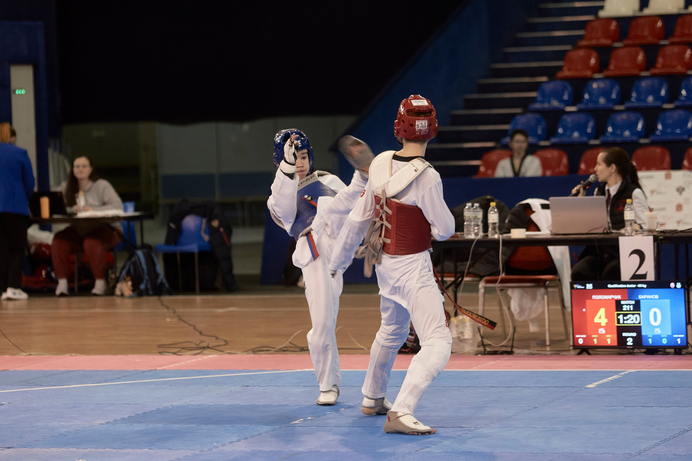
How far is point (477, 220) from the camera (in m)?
15.618
